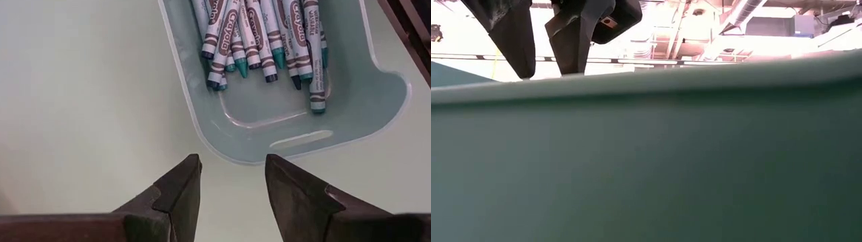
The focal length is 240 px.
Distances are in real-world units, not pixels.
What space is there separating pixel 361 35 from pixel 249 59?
0.064m

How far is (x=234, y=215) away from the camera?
17.9 centimetres

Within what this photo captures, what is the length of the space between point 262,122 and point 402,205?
11.7 cm

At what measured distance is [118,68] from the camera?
17.7cm

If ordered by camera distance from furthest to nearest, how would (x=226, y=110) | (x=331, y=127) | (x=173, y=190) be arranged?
1. (x=226, y=110)
2. (x=331, y=127)
3. (x=173, y=190)

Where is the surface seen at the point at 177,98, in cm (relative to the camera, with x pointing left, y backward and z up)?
(2.8, -17.6, 1.7)

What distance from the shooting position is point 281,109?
0.553 ft

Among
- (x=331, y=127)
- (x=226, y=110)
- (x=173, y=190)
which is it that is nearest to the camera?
(x=173, y=190)

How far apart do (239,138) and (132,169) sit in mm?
86

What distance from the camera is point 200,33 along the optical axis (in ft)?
0.540

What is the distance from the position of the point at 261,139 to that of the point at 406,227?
116 millimetres

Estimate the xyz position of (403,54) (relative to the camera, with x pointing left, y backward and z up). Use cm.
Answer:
(-12.5, -16.0, 4.4)

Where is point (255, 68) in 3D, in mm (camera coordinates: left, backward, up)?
(-27, -164, 36)

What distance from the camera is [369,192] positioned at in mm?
172

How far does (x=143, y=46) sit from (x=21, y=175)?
0.467ft

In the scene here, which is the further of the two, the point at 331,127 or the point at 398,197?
the point at 398,197

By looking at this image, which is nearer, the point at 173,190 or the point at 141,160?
the point at 173,190

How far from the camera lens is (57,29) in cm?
17.8

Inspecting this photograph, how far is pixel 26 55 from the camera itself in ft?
0.593

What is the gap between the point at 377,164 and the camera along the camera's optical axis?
17.1 centimetres

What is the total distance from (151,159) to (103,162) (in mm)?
38

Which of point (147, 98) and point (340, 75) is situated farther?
point (147, 98)

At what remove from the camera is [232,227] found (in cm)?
17.9
